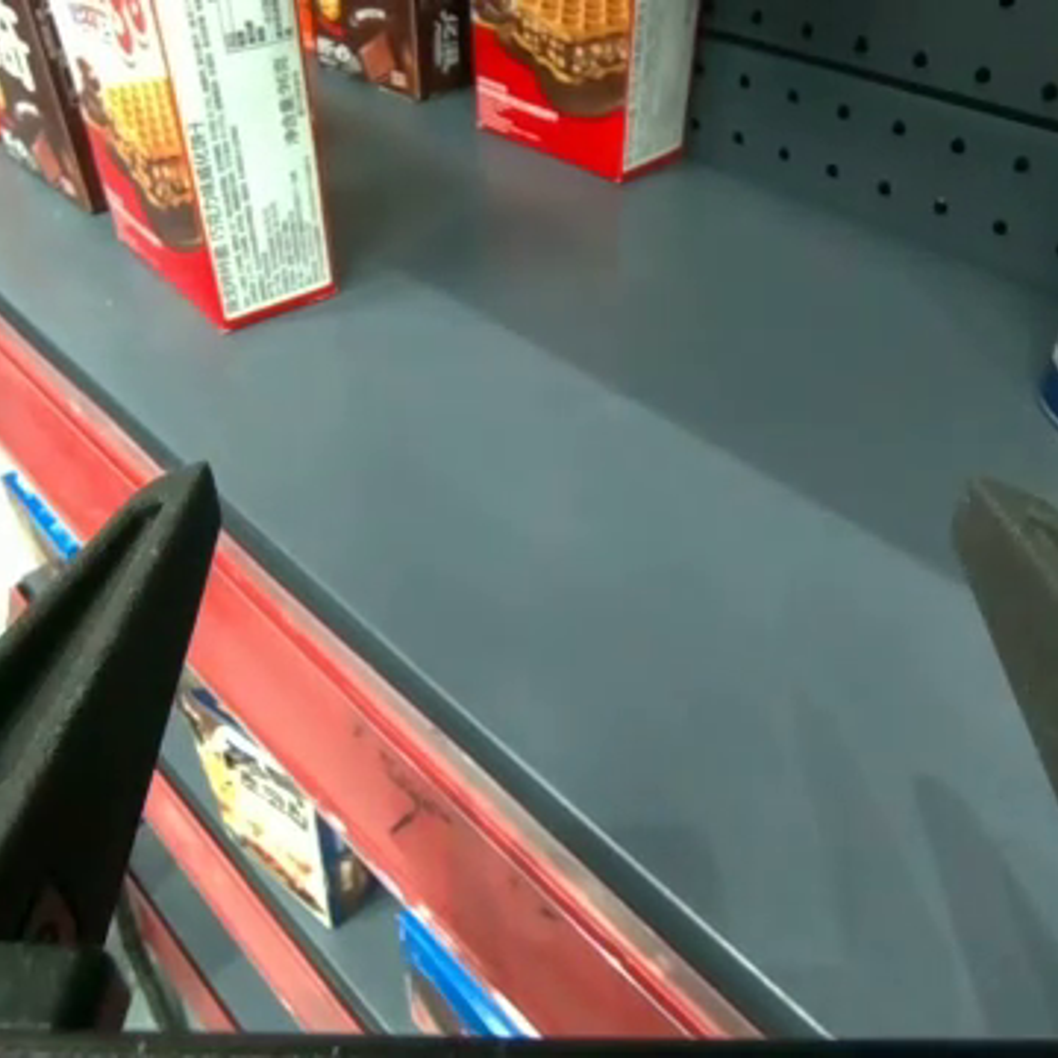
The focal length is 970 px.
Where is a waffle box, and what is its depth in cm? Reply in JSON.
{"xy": [583, 60], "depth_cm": 44.4}
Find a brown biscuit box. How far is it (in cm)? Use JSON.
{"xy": [42, 151], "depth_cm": 44.3}
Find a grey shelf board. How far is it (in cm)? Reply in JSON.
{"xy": [598, 454], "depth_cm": 32.8}
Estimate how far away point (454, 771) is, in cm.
24.3
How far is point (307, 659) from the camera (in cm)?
27.7
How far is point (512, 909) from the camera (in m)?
0.238
